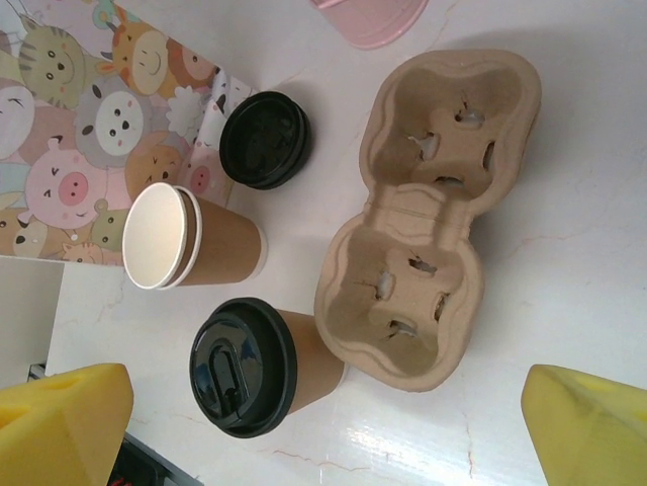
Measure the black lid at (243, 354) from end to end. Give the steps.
Actual span ≈ 8.6 cm
Edge pixels: (243, 299), (243, 437)
Span in the image = 437 − 299 = 138 px
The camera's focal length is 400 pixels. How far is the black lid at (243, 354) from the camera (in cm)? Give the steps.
Depth = focal length × actual span ÷ span in the image = 400 × 8.6 ÷ 138 = 24.9 cm
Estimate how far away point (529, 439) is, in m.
0.237
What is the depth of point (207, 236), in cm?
31.6
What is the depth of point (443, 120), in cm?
28.8
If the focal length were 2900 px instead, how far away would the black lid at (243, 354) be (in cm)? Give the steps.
Depth = focal length × actual span ÷ span in the image = 2900 × 8.6 ÷ 138 = 180.7 cm
